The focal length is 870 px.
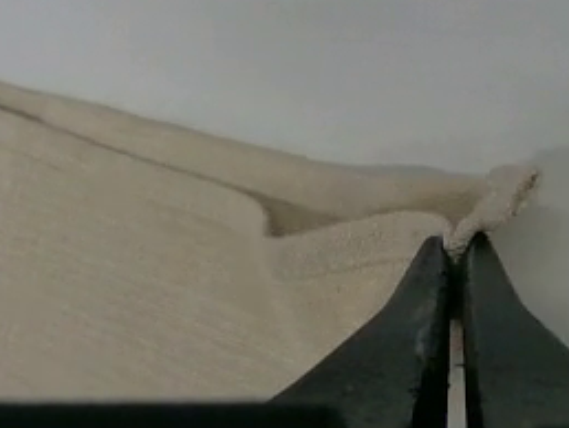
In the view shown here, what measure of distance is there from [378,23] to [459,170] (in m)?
0.045

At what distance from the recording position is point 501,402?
0.269 feet

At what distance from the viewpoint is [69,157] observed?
0.262 meters

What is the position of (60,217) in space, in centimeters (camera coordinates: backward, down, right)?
(-25.8, 0.0, -6.1)

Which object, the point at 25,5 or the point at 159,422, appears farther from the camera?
the point at 25,5

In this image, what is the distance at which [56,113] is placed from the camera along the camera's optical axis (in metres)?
0.270

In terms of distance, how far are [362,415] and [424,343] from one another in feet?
0.071

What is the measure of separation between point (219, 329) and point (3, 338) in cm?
8.3

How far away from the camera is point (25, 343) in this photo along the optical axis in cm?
25.7

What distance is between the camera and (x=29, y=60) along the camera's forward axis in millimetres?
286

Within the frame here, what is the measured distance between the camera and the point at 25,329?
25.8 centimetres

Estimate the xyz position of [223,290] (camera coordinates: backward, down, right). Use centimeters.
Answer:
(-21.1, 1.7, -1.3)

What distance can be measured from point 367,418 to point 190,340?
0.457 ft

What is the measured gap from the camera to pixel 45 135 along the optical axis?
27.1cm

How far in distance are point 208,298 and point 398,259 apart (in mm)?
54

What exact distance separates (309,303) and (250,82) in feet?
0.202

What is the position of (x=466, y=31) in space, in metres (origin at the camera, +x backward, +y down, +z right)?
(-0.184, -0.040, 0.039)

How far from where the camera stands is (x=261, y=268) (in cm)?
20.3

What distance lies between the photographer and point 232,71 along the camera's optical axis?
8.96 inches
